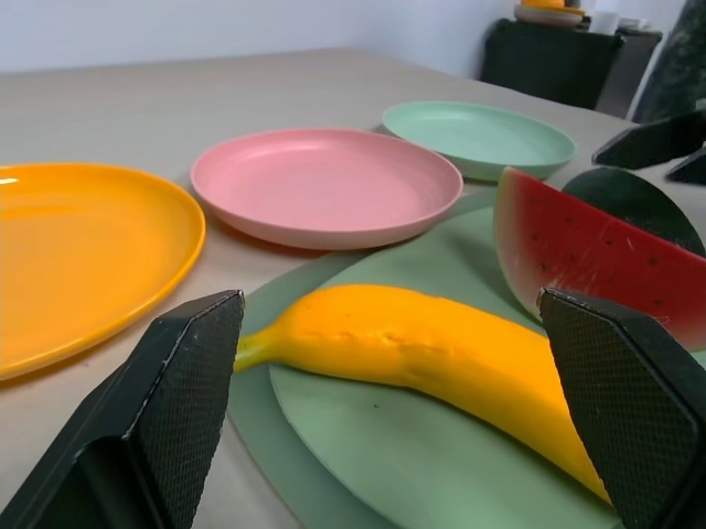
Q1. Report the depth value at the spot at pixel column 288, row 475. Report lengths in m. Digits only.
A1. 0.149

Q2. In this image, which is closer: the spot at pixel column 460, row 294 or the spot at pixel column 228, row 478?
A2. spot at pixel column 228, row 478

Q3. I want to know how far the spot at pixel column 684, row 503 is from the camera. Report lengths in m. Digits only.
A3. 0.060

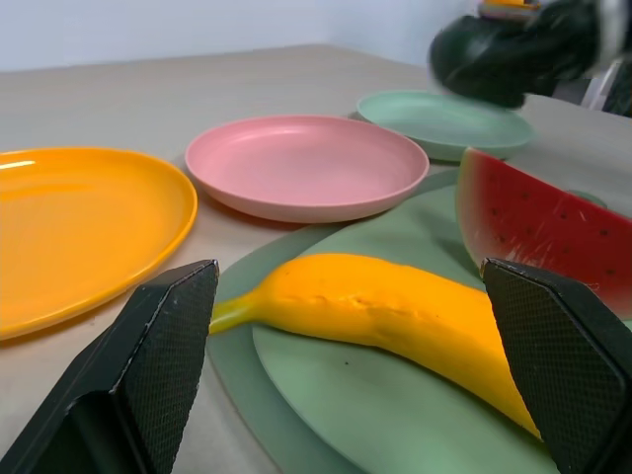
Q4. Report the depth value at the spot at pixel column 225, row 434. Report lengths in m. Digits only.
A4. 0.145

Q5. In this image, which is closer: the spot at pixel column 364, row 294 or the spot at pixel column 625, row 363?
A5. spot at pixel column 625, row 363

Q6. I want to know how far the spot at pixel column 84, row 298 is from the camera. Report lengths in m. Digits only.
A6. 0.183

